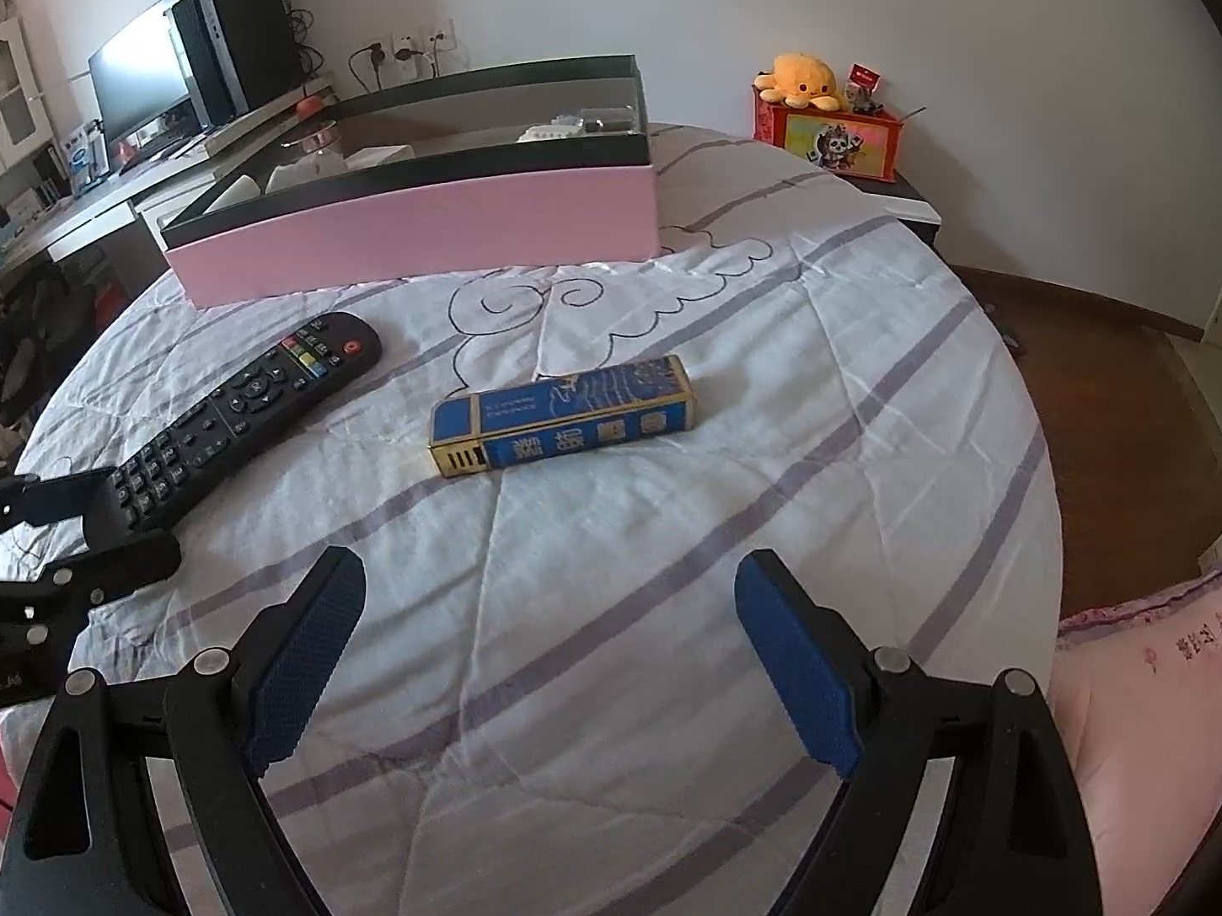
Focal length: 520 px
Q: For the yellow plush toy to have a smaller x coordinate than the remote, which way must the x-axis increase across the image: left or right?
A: left
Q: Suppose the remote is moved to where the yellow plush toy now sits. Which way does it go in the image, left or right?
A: right
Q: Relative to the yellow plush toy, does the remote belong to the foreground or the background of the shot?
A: the foreground
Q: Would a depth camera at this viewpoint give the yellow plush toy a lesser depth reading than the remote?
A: no
